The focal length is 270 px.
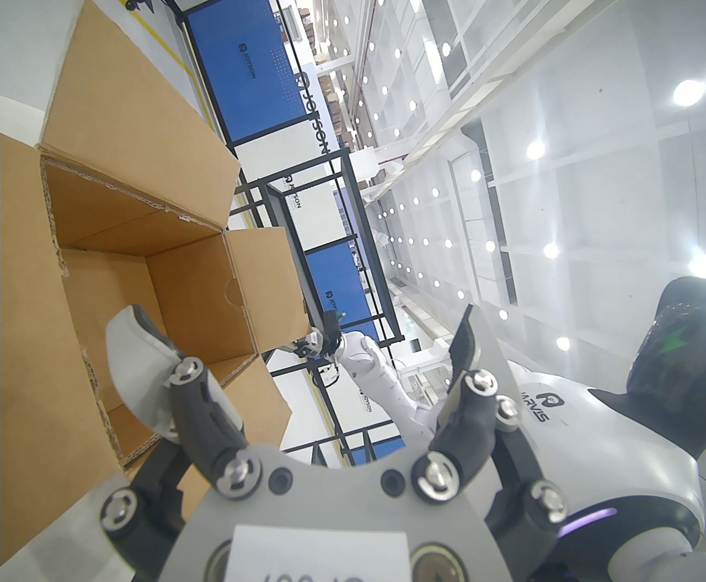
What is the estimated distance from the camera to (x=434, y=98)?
4460 millimetres

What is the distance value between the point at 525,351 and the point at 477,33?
540.5cm

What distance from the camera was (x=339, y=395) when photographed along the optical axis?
3466mm

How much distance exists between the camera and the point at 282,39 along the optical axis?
8.397ft

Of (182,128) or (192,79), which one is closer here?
(182,128)

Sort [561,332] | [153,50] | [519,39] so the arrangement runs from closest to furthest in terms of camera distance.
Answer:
[153,50], [519,39], [561,332]

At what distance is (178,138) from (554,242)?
5.194 metres

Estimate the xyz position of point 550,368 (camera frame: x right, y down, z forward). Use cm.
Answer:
(389.3, 133.8, 463.9)

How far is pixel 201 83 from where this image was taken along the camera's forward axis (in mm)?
2684

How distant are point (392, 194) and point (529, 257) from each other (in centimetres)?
369.6

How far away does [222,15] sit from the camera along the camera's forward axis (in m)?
2.488

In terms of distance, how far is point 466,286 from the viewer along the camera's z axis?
5859mm

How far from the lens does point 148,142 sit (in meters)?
0.246

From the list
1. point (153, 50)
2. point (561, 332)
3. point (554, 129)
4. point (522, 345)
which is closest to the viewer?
point (153, 50)

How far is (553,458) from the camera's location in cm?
30.7

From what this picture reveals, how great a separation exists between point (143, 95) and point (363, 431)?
5.836 feet

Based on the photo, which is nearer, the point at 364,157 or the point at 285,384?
the point at 285,384

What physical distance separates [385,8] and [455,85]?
193.2 centimetres

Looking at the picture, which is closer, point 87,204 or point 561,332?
point 87,204

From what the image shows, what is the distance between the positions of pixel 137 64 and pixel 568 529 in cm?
63.6

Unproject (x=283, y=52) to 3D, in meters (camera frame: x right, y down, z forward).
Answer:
(-0.552, -2.511, 2.588)

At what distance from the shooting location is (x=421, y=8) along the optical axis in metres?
3.775

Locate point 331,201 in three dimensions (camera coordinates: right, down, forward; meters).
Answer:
(-0.062, -1.049, 2.933)
